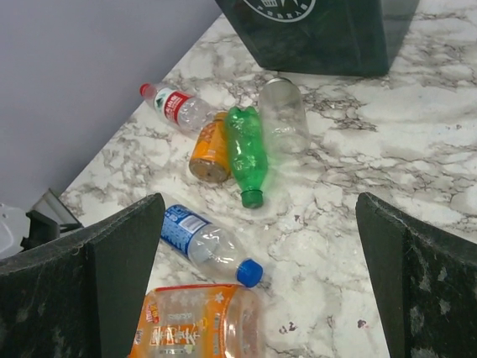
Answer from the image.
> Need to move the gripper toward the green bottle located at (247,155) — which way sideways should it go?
Left
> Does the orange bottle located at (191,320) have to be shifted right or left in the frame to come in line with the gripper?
Right
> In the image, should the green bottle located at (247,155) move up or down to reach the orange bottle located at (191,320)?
Down
